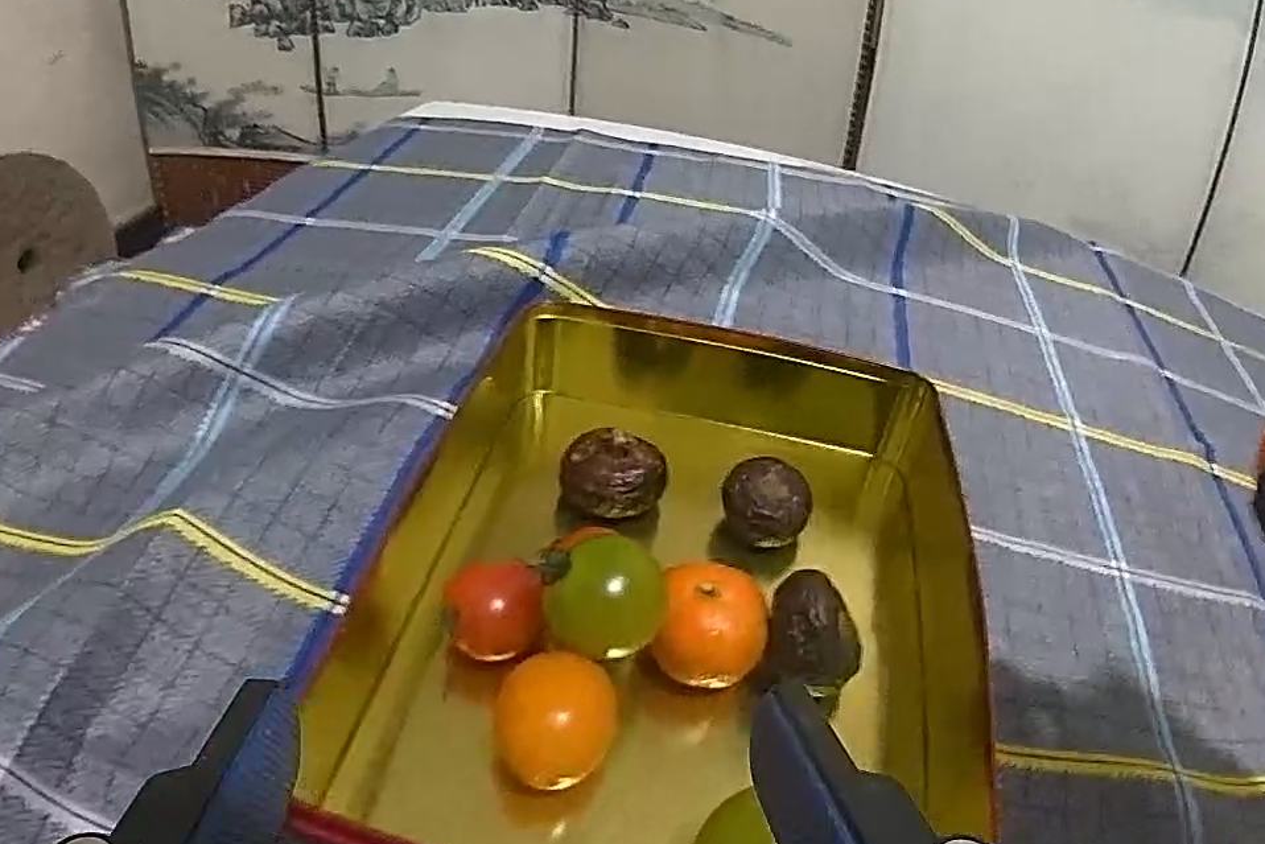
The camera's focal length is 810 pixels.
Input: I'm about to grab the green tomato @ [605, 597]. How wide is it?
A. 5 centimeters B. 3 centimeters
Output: B
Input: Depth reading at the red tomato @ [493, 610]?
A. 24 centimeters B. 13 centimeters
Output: A
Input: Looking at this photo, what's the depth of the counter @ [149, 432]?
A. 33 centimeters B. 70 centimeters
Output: A
